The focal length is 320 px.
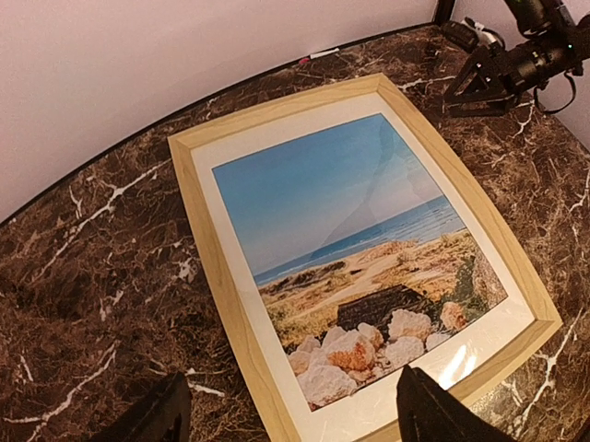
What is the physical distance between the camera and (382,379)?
10.61 inches

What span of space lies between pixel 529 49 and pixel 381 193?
0.279 meters

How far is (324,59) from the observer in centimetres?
51.2

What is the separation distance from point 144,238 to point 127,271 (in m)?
0.045

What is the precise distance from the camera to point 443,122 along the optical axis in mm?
433

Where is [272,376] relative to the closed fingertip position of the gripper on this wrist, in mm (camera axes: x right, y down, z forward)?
(-16, 93, 185)

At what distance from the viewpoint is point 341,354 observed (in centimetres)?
28.5

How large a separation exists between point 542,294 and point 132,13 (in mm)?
618

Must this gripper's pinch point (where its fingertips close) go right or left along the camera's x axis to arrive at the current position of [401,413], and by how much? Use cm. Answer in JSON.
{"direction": "right", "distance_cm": 3.5}

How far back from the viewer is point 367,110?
434mm

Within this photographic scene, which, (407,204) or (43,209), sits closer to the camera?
(407,204)

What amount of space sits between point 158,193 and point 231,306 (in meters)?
0.190

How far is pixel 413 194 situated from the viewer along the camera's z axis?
365 mm

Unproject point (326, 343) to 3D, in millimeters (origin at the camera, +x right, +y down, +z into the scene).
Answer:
(39, 118, 291)

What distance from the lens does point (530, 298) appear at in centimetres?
28.8

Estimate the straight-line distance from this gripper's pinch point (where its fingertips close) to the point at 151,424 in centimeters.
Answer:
4.7

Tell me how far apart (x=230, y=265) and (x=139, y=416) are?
10.67 inches

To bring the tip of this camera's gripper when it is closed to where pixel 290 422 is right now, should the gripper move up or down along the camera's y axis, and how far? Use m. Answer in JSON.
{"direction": "down", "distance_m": 0.133}

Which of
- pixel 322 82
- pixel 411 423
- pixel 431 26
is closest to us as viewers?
pixel 411 423

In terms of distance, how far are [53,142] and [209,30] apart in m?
0.291

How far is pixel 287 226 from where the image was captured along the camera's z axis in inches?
13.83

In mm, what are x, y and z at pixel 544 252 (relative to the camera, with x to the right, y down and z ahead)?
(346, 41, 326)

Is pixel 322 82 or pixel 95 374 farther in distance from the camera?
pixel 322 82

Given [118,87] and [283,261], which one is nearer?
[283,261]

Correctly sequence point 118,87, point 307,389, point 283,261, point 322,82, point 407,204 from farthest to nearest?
1. point 322,82
2. point 118,87
3. point 407,204
4. point 283,261
5. point 307,389

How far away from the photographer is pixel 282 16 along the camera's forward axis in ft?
1.464

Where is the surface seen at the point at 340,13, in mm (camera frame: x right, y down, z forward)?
(100, -389, 495)
